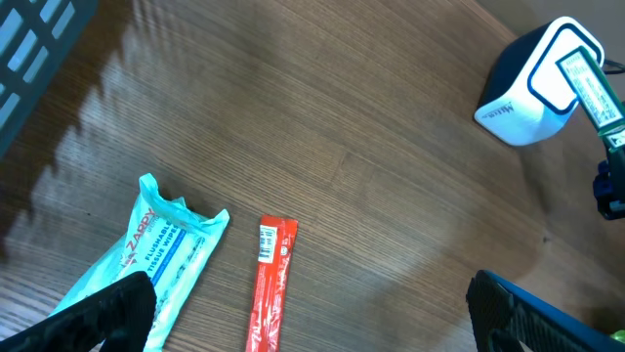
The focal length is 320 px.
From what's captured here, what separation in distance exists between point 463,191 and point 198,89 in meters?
0.32

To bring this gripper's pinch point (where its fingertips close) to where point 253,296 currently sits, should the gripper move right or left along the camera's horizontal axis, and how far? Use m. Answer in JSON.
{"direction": "left", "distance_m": 0.054}

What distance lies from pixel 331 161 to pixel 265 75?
109mm

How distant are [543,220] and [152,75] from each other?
1.646 feet

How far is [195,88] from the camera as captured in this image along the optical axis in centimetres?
29.2

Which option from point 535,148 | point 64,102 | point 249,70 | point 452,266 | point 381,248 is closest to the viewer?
point 64,102

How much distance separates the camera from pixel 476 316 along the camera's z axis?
3.60 inches

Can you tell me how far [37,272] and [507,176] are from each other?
0.50 metres

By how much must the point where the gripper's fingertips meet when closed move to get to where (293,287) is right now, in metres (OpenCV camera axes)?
(-0.018, 0.073, 0.209)

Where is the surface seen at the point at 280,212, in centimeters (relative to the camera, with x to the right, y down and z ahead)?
(-3.2, 3.5, 30.7)

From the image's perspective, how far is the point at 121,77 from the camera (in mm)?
272

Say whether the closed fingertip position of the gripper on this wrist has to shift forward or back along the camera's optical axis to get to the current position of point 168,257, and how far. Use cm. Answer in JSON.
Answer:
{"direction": "forward", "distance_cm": 14.7}

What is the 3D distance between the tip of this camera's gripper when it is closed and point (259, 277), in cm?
20.6

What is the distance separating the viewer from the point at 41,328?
0.06 meters

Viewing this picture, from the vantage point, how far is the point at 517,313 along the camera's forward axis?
0.07 m

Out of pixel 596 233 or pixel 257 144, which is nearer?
pixel 257 144

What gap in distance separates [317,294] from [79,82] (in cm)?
28.2

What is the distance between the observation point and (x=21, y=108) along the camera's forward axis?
22.0cm

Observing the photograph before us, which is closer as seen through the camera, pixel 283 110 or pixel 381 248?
pixel 283 110

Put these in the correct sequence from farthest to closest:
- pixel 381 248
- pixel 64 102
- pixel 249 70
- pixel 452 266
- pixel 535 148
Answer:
1. pixel 535 148
2. pixel 452 266
3. pixel 381 248
4. pixel 249 70
5. pixel 64 102

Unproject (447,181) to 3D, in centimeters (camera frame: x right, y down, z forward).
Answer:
(16.1, 0.6, 37.8)

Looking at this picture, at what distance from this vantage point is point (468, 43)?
412mm

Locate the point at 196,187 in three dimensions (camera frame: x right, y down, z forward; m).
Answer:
(-0.105, 0.009, 0.284)

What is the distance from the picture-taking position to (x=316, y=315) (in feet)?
1.01

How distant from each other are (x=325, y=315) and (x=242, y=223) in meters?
0.12

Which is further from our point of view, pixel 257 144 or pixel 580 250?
pixel 580 250

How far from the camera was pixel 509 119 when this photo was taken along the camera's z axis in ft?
1.23
